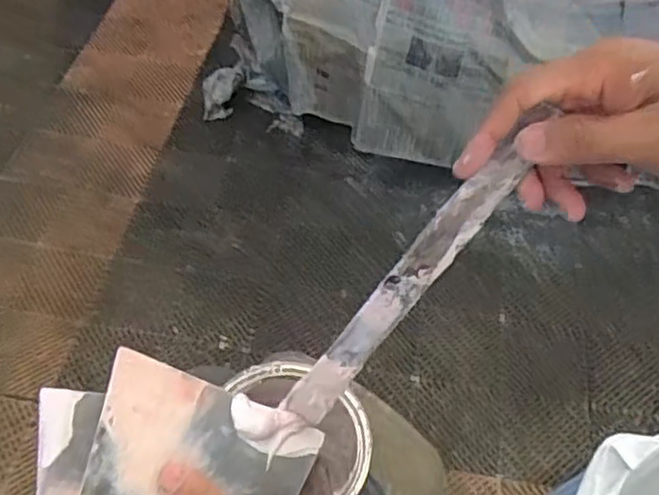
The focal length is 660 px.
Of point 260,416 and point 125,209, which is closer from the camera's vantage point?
point 260,416

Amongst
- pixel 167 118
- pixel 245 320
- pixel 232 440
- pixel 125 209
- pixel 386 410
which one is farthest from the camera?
pixel 167 118

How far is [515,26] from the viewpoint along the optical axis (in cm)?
139.2

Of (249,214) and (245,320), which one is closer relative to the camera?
(245,320)

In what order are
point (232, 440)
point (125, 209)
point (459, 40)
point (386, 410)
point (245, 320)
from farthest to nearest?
point (125, 209) → point (245, 320) → point (459, 40) → point (386, 410) → point (232, 440)

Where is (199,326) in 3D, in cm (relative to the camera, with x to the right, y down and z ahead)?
(-31.3, 19.0, 161.4)

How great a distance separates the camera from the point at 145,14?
226.3 centimetres

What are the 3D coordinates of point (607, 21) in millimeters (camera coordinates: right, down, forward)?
(604, -491, 1427)

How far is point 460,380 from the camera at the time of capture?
1.521 metres

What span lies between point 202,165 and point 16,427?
830 millimetres

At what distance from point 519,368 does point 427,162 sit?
0.573 m

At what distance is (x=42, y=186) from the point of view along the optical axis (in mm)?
1944

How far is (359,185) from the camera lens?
188.4cm

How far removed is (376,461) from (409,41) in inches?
35.54

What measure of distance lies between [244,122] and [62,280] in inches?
27.49

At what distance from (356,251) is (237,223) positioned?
0.330 meters

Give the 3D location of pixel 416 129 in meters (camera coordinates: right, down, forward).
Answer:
(0.213, -0.288, 1.621)

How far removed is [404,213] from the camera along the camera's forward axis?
183.6 cm

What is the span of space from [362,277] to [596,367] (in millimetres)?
611

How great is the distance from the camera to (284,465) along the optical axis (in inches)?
17.18

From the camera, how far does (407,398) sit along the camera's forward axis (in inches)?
59.00

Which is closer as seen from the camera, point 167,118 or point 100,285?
point 100,285

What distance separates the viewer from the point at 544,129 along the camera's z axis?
1.077 feet
